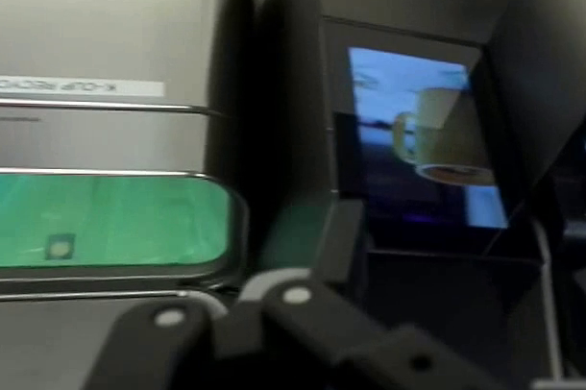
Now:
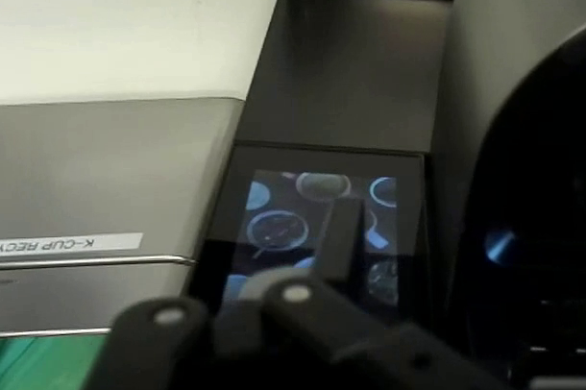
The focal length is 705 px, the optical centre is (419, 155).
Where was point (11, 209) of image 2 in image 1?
[9, 43]
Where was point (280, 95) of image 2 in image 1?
out of view
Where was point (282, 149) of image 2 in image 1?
[363, 28]
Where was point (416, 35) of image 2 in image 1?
out of view
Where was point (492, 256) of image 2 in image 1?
out of view
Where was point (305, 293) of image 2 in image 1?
on the gripper
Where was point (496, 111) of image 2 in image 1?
out of view
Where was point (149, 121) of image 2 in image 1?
out of view
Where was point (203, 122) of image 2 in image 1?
out of view
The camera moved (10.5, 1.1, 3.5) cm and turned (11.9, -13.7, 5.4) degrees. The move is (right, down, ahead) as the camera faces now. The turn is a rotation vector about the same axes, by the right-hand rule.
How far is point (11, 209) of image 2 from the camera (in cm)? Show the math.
In image 1: (9, 43)
Lens distortion: small
Corrected for the turn = (9, 43) rotated by (-11.9, 13.7, -5.4) degrees = (211, 222)
Shift in x = 211 - 11 = 200 px
Pixels from centre = 211 - 419 = -208 px
Depth = (focal length * move right - pixels from centre * move ahead) / shift = (705 * 10.5 - (-208) * 3.5) / 200 = (7402.5 - (-728)) / 200 = 8130.5 / 200 = 40.7 cm
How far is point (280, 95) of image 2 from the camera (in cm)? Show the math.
In image 1: out of view, so can't triangulate
Depth by eye: about 31.9 cm
